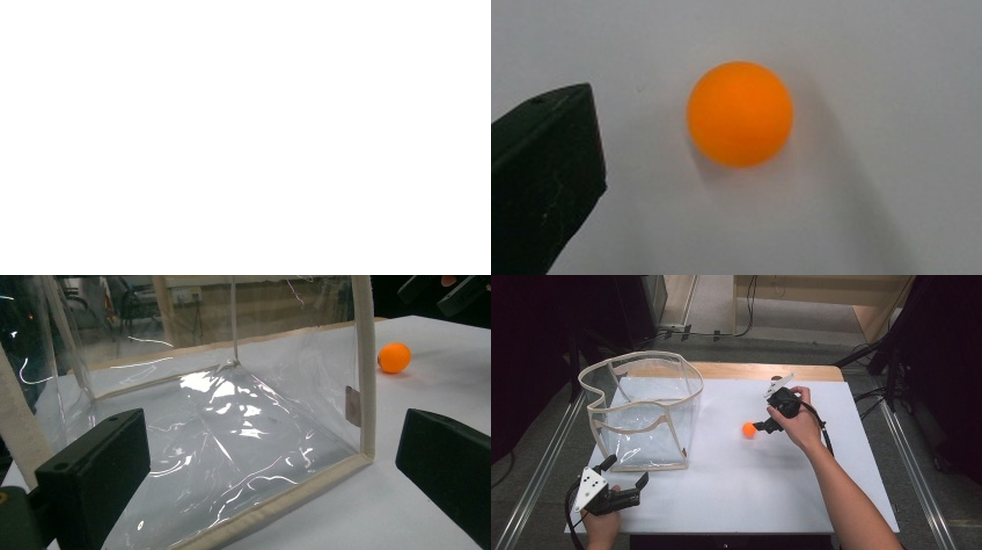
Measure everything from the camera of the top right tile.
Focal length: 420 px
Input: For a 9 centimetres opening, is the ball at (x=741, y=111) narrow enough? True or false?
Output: true
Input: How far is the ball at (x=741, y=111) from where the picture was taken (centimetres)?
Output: about 14.2 centimetres
